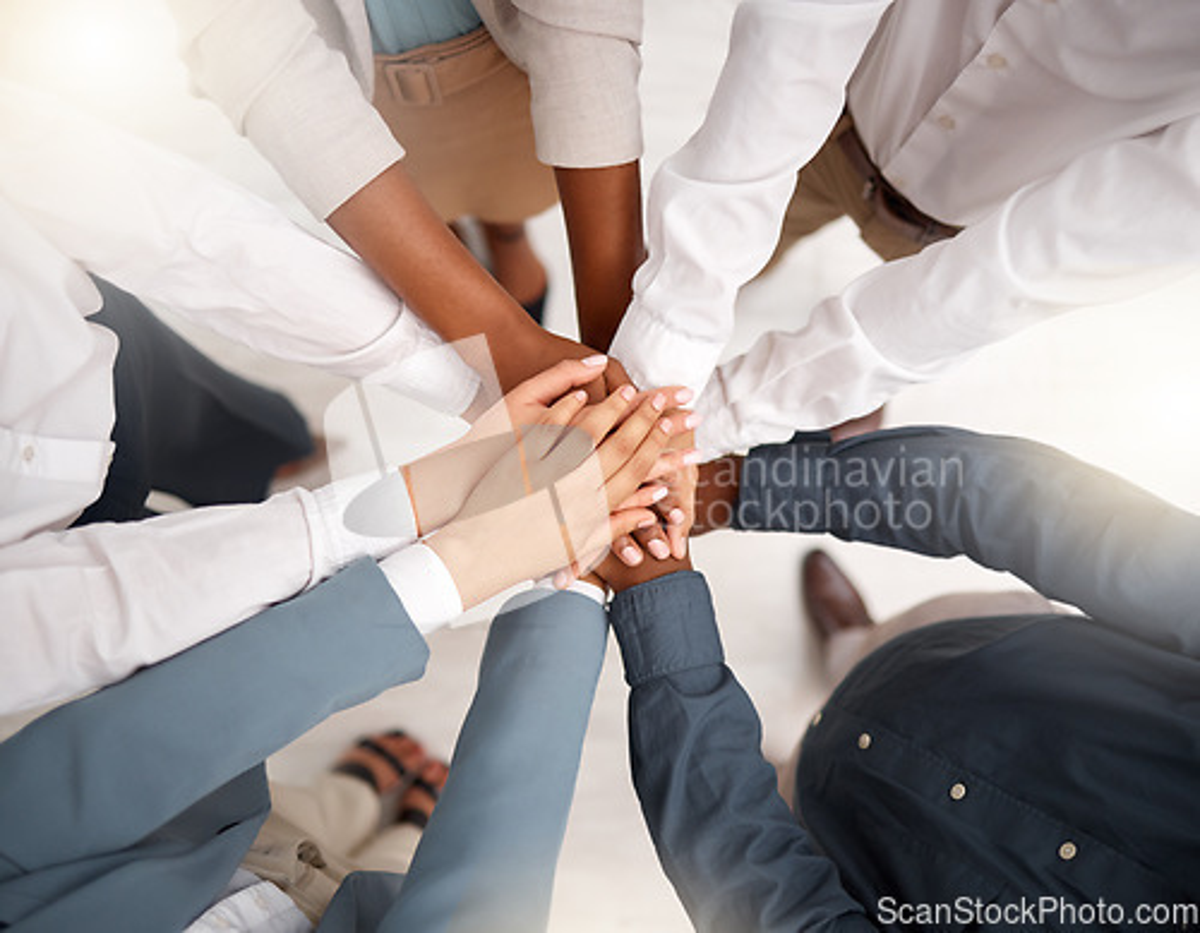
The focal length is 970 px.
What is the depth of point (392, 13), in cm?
67.1
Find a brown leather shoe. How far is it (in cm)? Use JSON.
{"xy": [831, 598], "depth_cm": 103.0}
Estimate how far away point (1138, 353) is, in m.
1.094
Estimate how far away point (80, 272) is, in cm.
57.7
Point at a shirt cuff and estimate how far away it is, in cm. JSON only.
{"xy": [344, 538], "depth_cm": 58.1}
